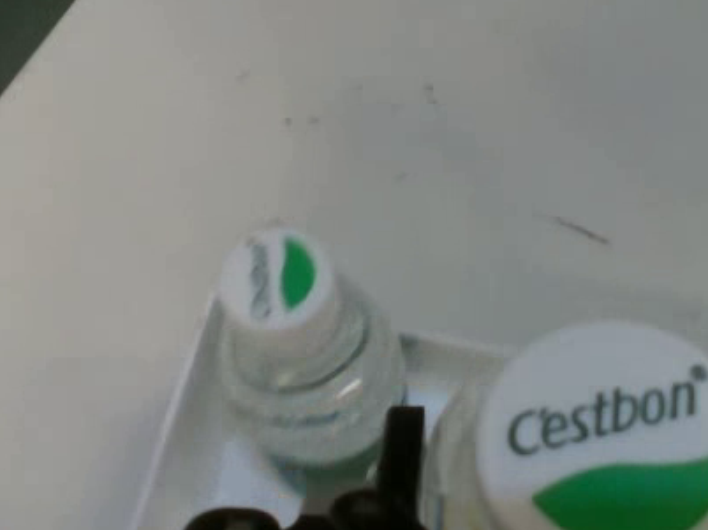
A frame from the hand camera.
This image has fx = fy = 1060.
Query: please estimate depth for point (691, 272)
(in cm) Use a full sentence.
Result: In camera coordinates, point (691, 272) has a depth of 47 cm.
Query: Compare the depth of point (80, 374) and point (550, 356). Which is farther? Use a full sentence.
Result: In terms of distance to the camera, between point (80, 374) and point (550, 356) the larger belongs to point (80, 374).
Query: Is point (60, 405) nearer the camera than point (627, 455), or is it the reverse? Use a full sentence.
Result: Of point (60, 405) and point (627, 455), the camera is closer to point (627, 455).
